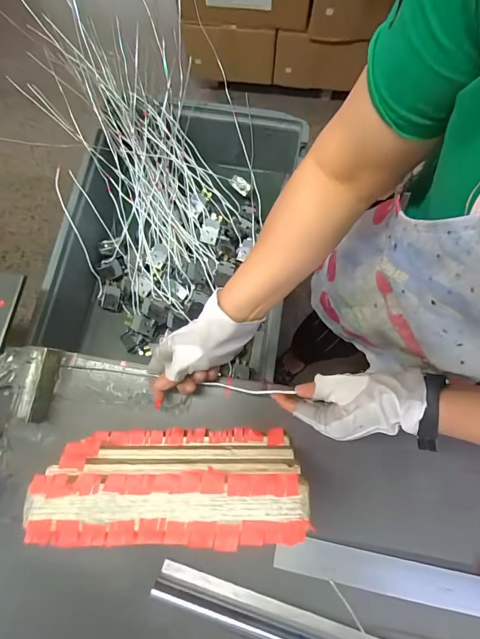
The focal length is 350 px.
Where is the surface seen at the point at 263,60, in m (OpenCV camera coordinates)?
(0.084, -0.924, 1.247)

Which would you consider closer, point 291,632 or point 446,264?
point 446,264

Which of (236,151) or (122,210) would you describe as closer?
(122,210)

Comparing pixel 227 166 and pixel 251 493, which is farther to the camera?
pixel 227 166

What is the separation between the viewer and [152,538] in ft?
0.969

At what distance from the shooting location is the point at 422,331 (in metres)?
0.332

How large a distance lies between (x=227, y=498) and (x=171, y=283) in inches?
17.31

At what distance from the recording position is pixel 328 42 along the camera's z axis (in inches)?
44.89

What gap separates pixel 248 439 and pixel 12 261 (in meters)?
1.267

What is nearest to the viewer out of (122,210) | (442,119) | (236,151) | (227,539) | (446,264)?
(442,119)

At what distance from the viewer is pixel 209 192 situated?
26.41 inches

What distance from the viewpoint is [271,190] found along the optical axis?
2.684 ft

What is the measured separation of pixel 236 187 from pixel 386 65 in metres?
0.531

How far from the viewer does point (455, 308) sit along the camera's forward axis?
281 millimetres

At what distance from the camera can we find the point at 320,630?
0.370m

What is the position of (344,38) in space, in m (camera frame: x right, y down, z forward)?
(0.337, -0.907, 1.130)

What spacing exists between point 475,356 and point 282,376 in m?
0.853

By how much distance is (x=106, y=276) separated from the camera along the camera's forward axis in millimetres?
688

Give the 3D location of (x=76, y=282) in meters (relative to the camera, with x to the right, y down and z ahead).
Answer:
(-0.325, -0.074, 0.695)

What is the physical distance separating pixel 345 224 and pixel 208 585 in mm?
415

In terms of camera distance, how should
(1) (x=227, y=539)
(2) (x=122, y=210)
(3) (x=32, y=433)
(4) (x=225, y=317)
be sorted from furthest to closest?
(2) (x=122, y=210) > (3) (x=32, y=433) > (4) (x=225, y=317) > (1) (x=227, y=539)

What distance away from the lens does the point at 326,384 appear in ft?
1.210

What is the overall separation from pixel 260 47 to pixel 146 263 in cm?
103.9
